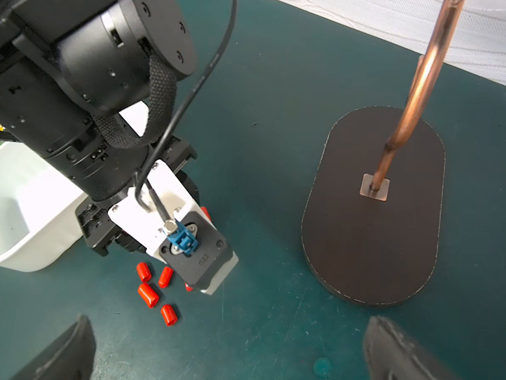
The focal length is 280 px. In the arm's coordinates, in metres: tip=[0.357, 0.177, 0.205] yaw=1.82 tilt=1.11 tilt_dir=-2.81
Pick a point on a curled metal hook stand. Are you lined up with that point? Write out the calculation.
Curled metal hook stand: at (418, 93)
Spot straight below the gripper: (260, 379)
Gap right in the image ≈ 0.111 m
Gap up in the image ≈ 0.122 m
Image right, in the arm's axes = (cos(yaw), sin(yaw)) = (cos(1.82), sin(1.82)) = (-0.247, 0.969)
Image up, in the arm's axes = (-sin(yaw), cos(yaw)) = (-0.969, -0.247)
Move = gap right · image right + gap up · image up = 0.111 · (-0.247, 0.969) + 0.122 · (-0.969, -0.247) = (-0.146, 0.077) m
Target = tip + move = (0.357, 0.177) + (-0.146, 0.077) = (0.211, 0.254) m
Distance to move = √((-0.146)² + 0.077²) = 0.165 m
Lined up (within 0.02 m)? 0.165 ≥ 0.02, so no
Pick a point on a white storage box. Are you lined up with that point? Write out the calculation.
White storage box: at (14, 202)
Spot straight below the gripper: (260, 379)
Gap right in the image ≈ -0.347 m
Gap up in the image ≈ 0.200 m
Image right, in the arm's axes = (cos(yaw), sin(yaw)) = (cos(1.82), sin(1.82)) = (-0.247, 0.969)
Image up, in the arm's axes = (-sin(yaw), cos(yaw)) = (-0.969, -0.247)
Move = gap right · image right + gap up · image up = -0.347 · (-0.247, 0.969) + 0.200 · (-0.969, -0.247) = (-0.108, -0.386) m
Target = tip + move = (0.357, 0.177) + (-0.108, -0.386) = (0.249, -0.209) m
Distance to move = √((-0.108)² + (-0.386)²) = 0.401 m
Lined up (within 0.02 m)? 0.401 ≥ 0.02, so no
